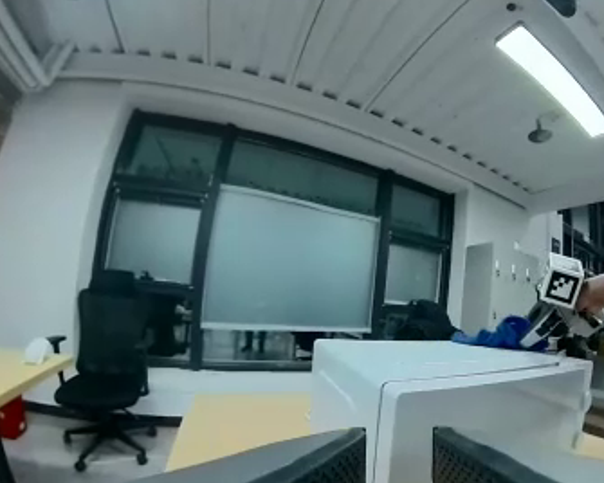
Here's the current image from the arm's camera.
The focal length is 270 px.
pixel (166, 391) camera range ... 201.7 cm
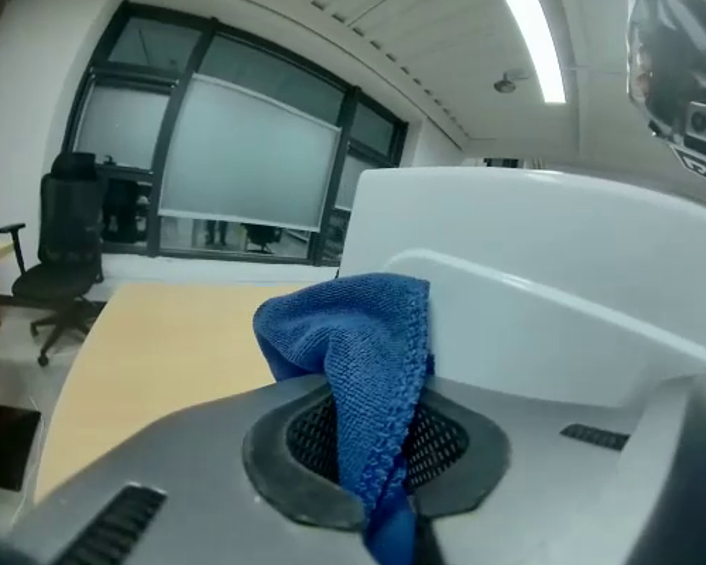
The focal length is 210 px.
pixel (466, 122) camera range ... 249.7 cm
